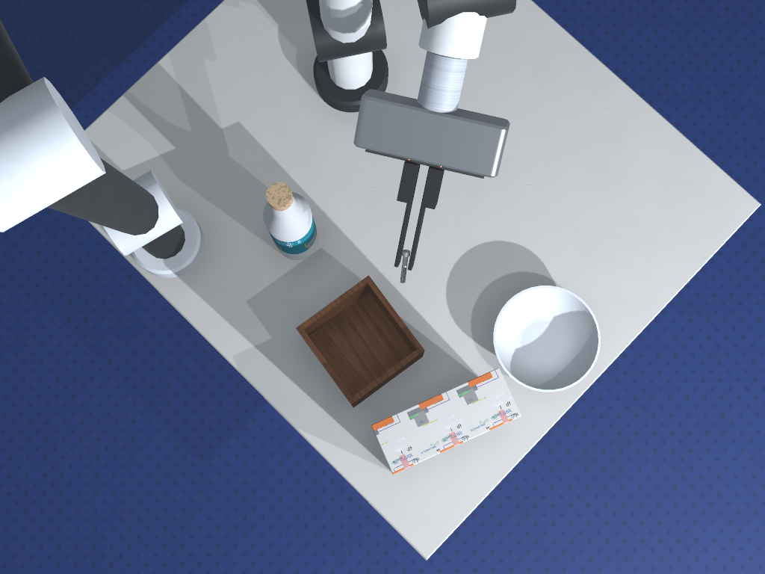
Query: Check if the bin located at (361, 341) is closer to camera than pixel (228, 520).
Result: yep
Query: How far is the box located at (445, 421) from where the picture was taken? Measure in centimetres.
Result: about 112 cm
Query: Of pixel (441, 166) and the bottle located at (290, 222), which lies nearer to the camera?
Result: pixel (441, 166)
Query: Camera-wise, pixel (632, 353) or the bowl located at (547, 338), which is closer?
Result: the bowl located at (547, 338)
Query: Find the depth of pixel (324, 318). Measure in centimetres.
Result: about 130 cm
